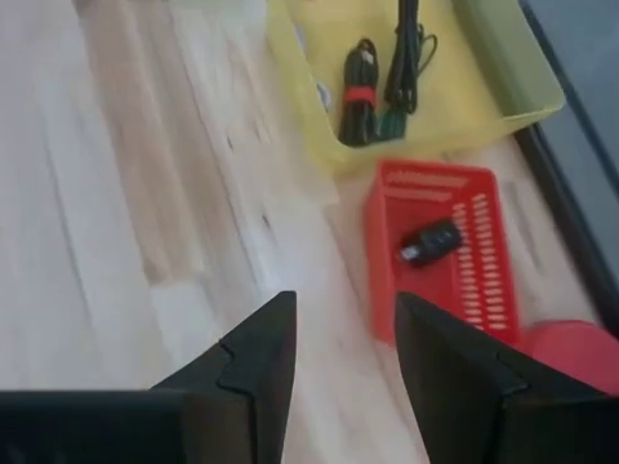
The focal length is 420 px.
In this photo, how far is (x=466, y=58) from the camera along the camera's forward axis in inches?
18.60

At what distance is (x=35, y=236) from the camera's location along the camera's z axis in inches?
11.83

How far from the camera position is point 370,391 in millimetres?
337

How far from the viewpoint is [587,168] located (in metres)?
1.739

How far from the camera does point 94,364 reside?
0.287 meters

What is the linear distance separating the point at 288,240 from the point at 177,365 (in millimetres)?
130

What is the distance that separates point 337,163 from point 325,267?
3.48 inches

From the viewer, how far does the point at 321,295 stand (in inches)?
13.74

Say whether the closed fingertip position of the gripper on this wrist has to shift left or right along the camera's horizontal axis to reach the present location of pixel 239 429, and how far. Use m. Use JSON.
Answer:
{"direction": "left", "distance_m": 0.019}

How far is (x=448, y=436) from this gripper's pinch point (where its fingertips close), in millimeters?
41

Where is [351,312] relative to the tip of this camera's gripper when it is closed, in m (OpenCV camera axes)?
(0.025, 0.049, 0.243)

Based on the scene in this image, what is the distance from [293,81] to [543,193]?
293 mm

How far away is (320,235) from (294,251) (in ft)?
0.093

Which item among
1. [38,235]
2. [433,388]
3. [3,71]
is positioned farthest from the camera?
[3,71]

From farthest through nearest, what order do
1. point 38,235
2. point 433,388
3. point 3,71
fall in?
point 3,71
point 38,235
point 433,388

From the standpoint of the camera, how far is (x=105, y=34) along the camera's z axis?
36.2cm

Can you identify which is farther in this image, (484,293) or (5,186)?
(484,293)

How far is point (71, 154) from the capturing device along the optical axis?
0.325 metres

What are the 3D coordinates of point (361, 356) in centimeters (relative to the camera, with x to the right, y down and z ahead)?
(4.3, 10.3, 34.4)

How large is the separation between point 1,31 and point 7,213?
0.158 metres

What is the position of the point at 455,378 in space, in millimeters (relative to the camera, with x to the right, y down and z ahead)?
(25, 25, 72)

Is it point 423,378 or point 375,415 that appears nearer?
point 423,378

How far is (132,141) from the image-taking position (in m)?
0.341

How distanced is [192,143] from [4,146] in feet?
0.455

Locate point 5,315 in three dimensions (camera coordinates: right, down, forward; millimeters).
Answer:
(-207, 57, 281)

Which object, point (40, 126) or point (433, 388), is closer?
point (433, 388)

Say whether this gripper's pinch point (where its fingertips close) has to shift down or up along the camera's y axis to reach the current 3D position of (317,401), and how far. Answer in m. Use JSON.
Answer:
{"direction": "down", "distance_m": 0.112}
